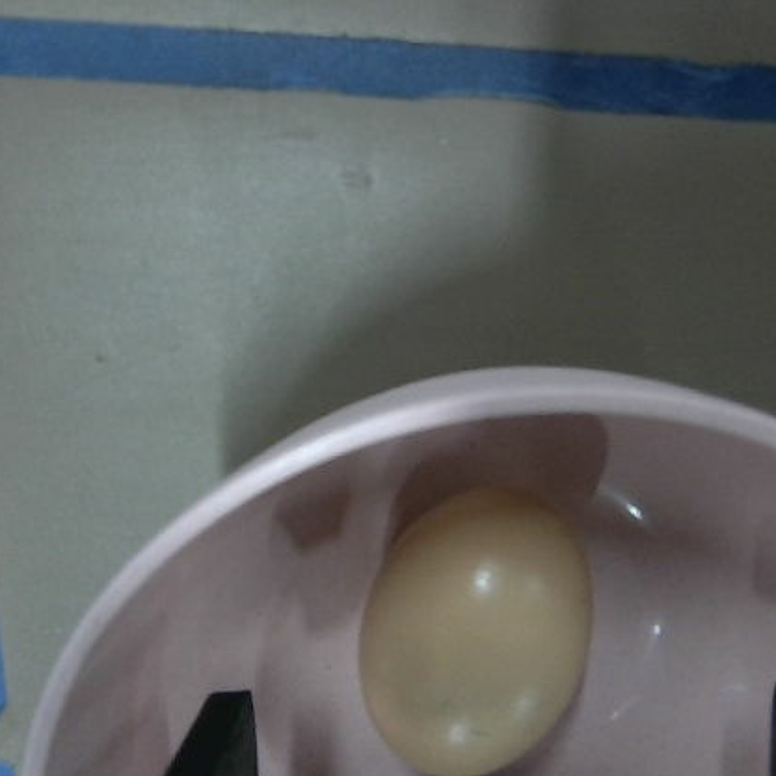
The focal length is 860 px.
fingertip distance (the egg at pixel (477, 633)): 0.017 metres
